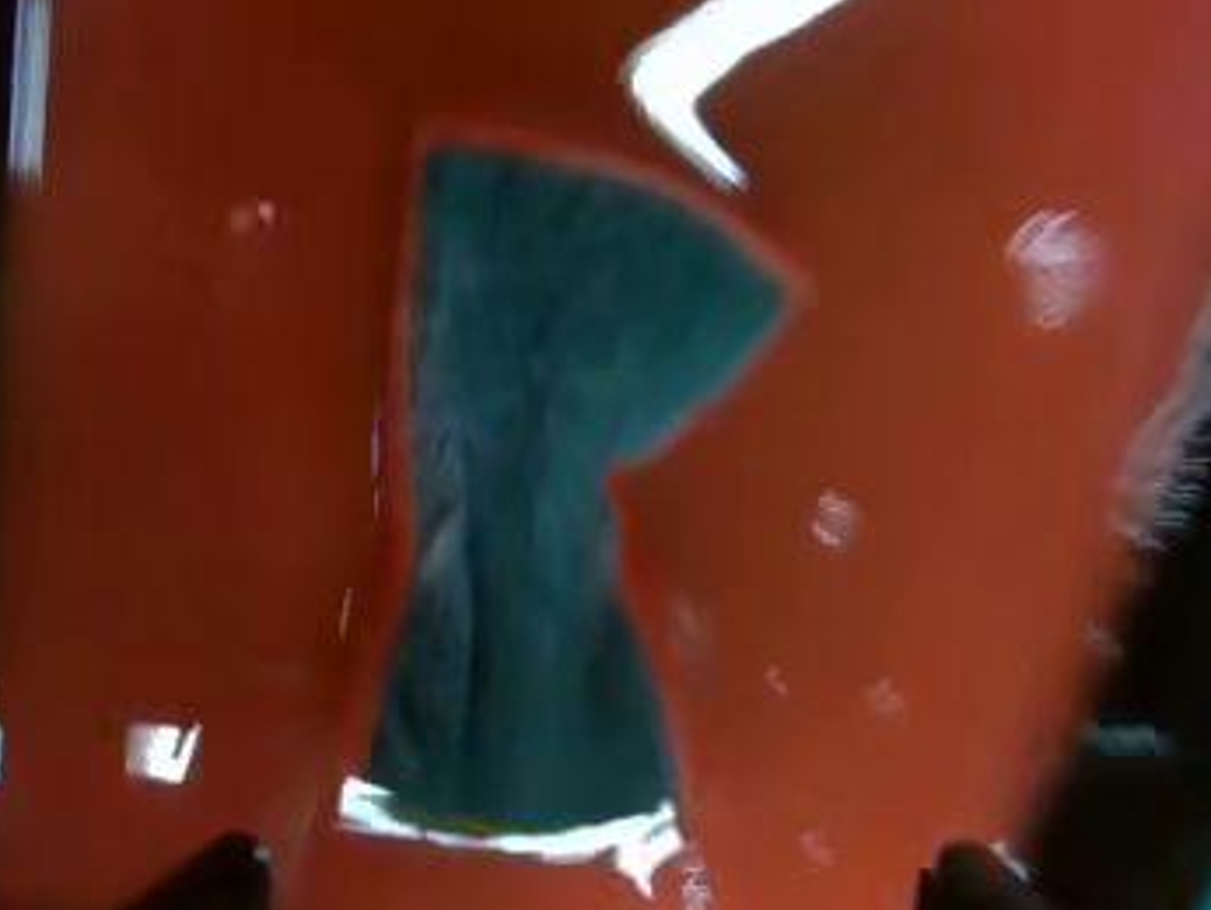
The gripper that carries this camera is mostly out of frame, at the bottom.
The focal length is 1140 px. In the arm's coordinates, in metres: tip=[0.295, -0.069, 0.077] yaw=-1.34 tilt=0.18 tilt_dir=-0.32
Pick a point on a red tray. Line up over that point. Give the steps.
Red tray: pixel (946, 565)
Spot straight below the gripper: (551, 611)
Error right in the picture ≈ 0.061 m
Error up in the picture ≈ -0.002 m
Picture right, in the arm's axes = (cos(yaw), sin(yaw)) = (cos(-1.34), sin(-1.34)) = (0.229, -0.973)
Picture up, in the arm's axes = (-sin(yaw), cos(yaw)) = (0.973, 0.229)
Move = error right · picture right + error up · picture up = 0.061 · (0.229, -0.973) + (-0.002) · (0.973, 0.229) = (0.012, -0.060) m
Target = tip + move = (0.295, -0.069) + (0.012, -0.060) = (0.307, -0.129) m
Length of the move = √(0.012² + (-0.060)²) = 0.061 m
Already lined up (within 0.02 m)? 0.061 ≥ 0.02, so no
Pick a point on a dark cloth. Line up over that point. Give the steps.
Dark cloth: pixel (530, 526)
Spot straight below the gripper: (551, 611)
Error right in the picture ≈ -0.002 m
Error up in the picture ≈ 0.012 m
Picture right, in the arm's axes = (cos(yaw), sin(yaw)) = (cos(-1.34), sin(-1.34)) = (0.229, -0.973)
Picture up, in the arm's axes = (-sin(yaw), cos(yaw)) = (0.973, 0.229)
Move = error right · picture right + error up · picture up = -0.002 · (0.229, -0.973) + 0.012 · (0.973, 0.229) = (0.011, 0.005) m
Target = tip + move = (0.295, -0.069) + (0.011, 0.005) = (0.306, -0.064) m
Length of the move = √(0.011² + 0.005²) = 0.012 m
Already lined up (within 0.02 m)? 0.012 < 0.02, so yes
